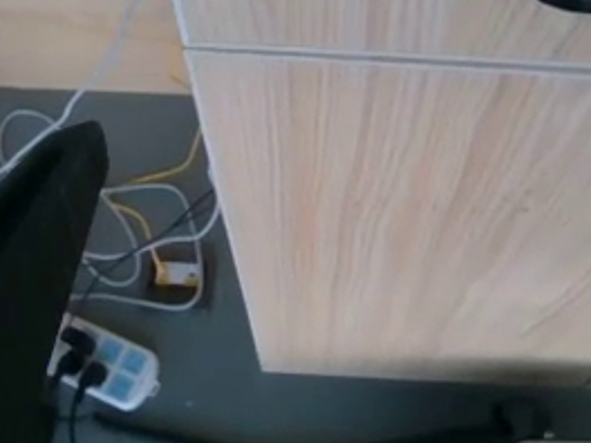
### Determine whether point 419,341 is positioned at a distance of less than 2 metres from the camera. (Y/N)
Y

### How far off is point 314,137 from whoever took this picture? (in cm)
about 44.5 centimetres

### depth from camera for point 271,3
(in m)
about 0.340 metres

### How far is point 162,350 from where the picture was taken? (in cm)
about 105.5 centimetres

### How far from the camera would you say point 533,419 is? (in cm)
about 101.1 centimetres

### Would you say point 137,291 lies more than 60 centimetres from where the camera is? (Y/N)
Y

